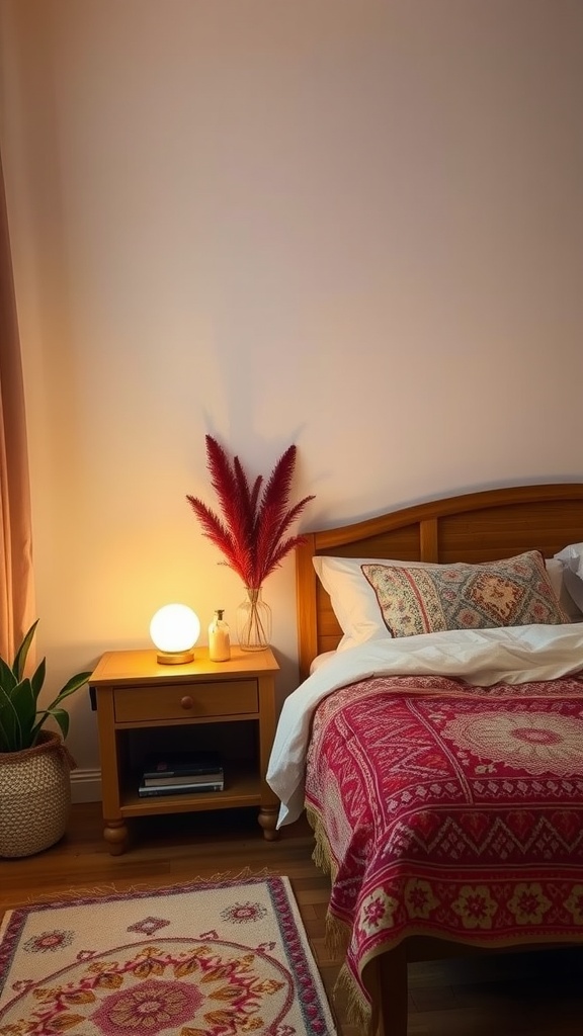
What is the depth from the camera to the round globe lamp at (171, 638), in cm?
277.1
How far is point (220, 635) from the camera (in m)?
2.789
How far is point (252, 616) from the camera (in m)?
2.973
